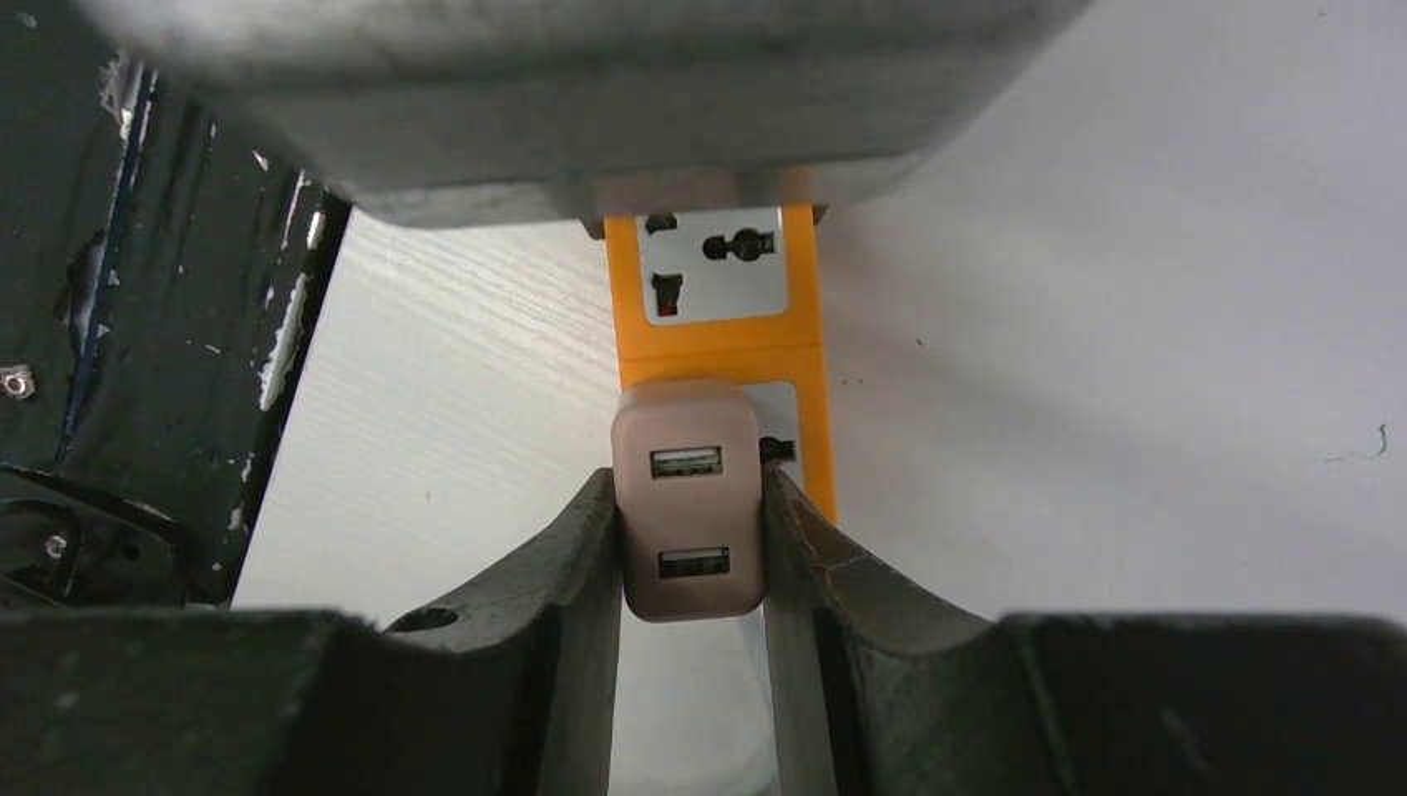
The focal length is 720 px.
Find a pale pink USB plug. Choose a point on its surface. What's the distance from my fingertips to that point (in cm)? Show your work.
Where the fingertips would meet: pixel (692, 481), depth ≈ 15.0 cm
Pale pink USB plug: pixel (687, 498), depth ≈ 12.6 cm
Ahead = object depth − fingertip depth = 12.6 − 15.0 = -2.4 cm
Right of the fingertips ≈ -0.1 cm
Down from the fingertips ≈ 0.0 cm
Total distance = √(ahead² + right² + down²) = √((-2.4)² + (-0.1)² + 0.0²) = 2.4 cm
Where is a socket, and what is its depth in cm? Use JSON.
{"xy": [717, 332], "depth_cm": 16.4}
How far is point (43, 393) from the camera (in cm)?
23.2
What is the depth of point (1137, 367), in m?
0.208
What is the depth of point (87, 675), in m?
0.033
